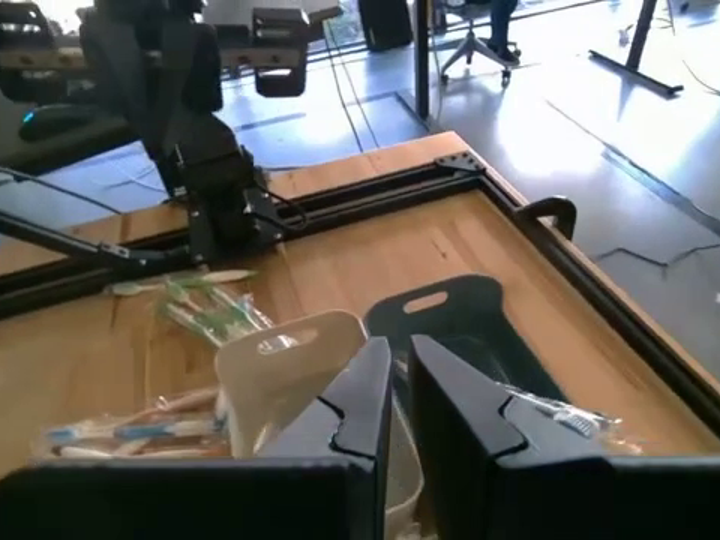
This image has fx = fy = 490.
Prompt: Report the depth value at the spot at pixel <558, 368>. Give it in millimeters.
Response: 484

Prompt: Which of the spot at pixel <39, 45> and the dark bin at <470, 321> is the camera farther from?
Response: dark bin at <470, 321>

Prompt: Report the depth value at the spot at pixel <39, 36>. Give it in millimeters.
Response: 271

